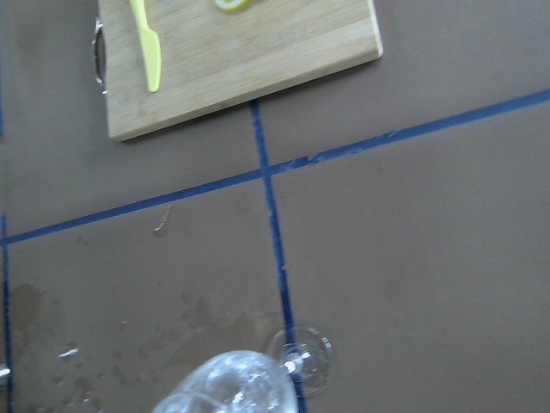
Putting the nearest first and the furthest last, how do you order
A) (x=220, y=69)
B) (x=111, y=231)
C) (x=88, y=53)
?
(x=220, y=69) → (x=111, y=231) → (x=88, y=53)

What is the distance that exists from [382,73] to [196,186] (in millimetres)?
235

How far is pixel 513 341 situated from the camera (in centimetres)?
33.7

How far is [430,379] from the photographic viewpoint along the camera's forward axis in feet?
1.166

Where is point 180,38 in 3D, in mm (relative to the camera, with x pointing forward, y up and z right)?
(469, 197, -113)

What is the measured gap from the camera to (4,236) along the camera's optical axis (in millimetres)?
561

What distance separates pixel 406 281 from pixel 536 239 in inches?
4.47

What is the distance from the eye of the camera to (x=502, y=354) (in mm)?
339

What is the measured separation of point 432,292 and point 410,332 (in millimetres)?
43

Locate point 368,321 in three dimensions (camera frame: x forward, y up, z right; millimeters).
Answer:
(379, -111, 88)

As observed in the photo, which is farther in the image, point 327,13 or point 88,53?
point 88,53

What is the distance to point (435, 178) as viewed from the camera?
371 mm

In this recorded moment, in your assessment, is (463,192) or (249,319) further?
(249,319)

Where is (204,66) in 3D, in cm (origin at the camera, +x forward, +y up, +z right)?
(45.3, 15.8, -8.2)

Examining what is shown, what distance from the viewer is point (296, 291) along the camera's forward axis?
0.406m

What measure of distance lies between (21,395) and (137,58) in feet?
1.513

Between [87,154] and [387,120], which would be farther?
[87,154]

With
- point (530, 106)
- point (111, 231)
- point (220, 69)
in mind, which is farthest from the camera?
point (111, 231)

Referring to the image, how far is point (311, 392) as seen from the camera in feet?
1.280

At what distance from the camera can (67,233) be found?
520 mm

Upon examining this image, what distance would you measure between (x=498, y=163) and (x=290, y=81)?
21.5cm

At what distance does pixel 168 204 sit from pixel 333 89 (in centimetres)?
22.9

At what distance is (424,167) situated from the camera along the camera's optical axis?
1.232ft
